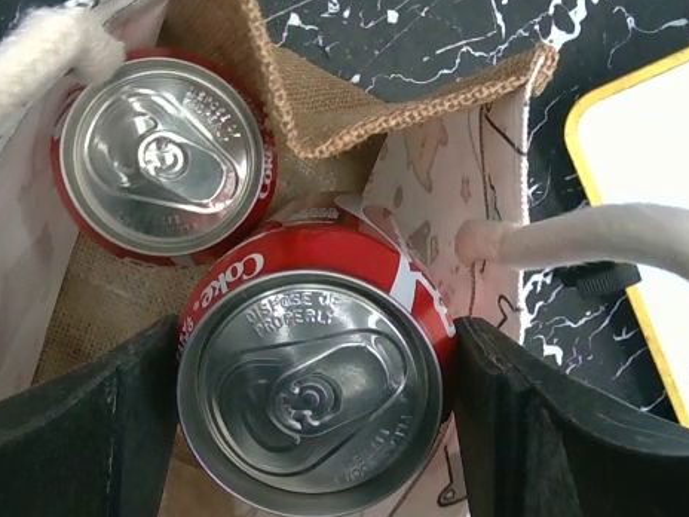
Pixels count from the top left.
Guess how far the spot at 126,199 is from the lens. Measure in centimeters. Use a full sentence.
The image puts the spot at 126,199 at a depth of 16.2 centimetres.
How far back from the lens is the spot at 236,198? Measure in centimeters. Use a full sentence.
The range from the camera to the spot at 236,198 is 16.8 centimetres.
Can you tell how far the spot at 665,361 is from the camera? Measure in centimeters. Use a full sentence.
Looking through the camera, the spot at 665,361 is about 32.1 centimetres away.
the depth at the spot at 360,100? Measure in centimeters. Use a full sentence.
Along the camera's viewing axis, the spot at 360,100 is 28.3 centimetres out.
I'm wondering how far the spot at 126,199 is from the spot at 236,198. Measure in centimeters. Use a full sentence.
Measured point to point, the spot at 236,198 and the spot at 126,199 are 3.0 centimetres apart.
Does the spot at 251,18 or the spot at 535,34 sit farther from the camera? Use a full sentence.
Comparing how far the spot at 251,18 and the spot at 535,34 are from the camera, the farther is the spot at 535,34.
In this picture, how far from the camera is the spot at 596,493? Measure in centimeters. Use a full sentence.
The range from the camera to the spot at 596,493 is 6.2 centimetres.
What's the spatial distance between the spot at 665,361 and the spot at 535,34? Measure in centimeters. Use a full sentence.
The segment joining the spot at 665,361 and the spot at 535,34 has a length of 19.4 centimetres.
